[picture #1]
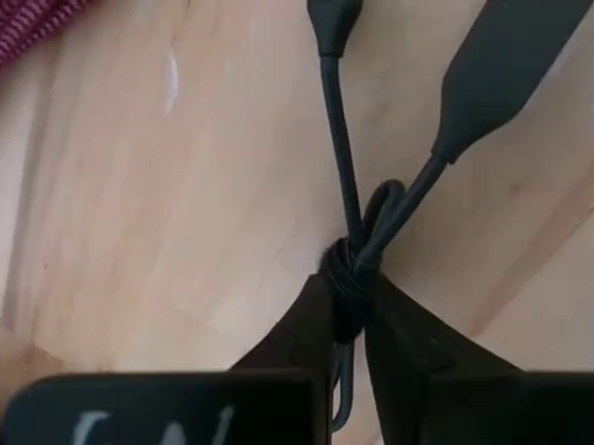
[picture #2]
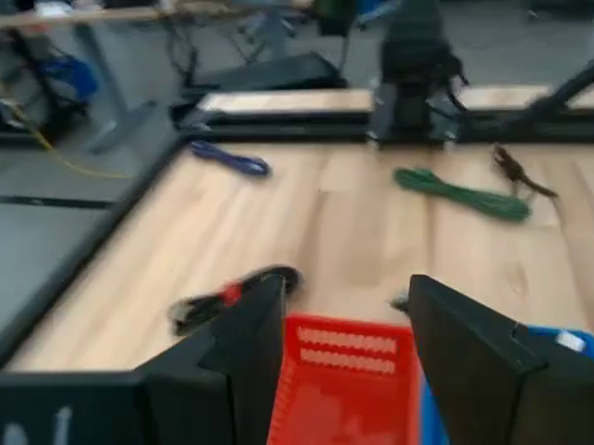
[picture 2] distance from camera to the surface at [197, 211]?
Roughly 53.4 cm
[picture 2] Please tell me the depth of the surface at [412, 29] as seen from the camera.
Roughly 48.0 cm
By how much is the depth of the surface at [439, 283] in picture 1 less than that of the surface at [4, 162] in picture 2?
259.8 cm
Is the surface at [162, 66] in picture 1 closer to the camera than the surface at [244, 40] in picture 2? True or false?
True
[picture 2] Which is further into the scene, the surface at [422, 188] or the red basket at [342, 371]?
The surface at [422, 188]
